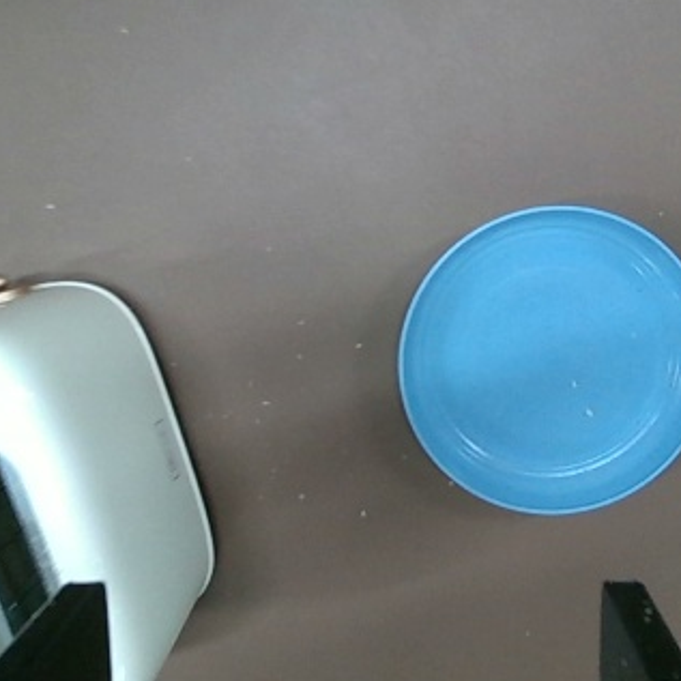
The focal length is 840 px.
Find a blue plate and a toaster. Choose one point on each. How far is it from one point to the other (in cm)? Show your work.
Blue plate: pixel (559, 340), depth ~ 53.7 cm
Toaster: pixel (20, 419), depth ~ 38.5 cm
Offset in the image plane ~ 27.8 cm
Depth offset = 53.7 - 38.5 = 15.2 cm
Total distance = sqrt(offset in the image plane**2 + depth offset**2) = sqrt(27.8**2 + 15.2**2) = 31.7 cm
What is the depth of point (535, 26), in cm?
51.8
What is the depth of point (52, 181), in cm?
52.8
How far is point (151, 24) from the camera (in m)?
0.515
